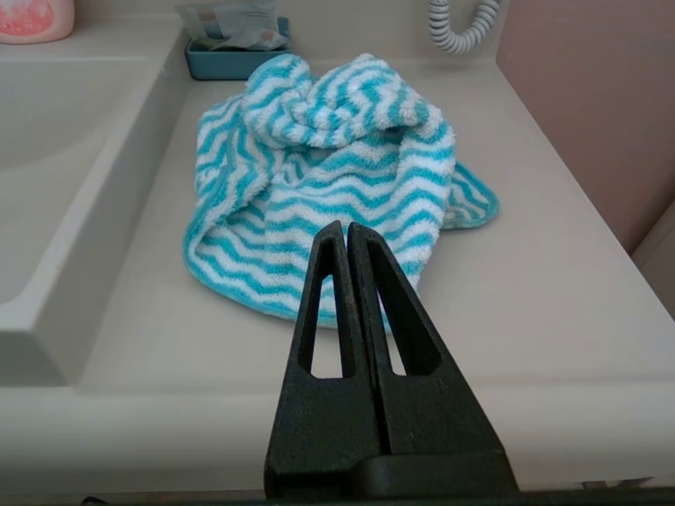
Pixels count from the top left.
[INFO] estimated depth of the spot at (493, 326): 11.5 inches
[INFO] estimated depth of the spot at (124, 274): 12.4 inches
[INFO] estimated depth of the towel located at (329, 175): 13.0 inches
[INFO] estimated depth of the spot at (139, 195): 13.9 inches
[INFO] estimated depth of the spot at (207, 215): 12.2 inches
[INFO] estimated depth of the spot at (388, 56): 20.1 inches
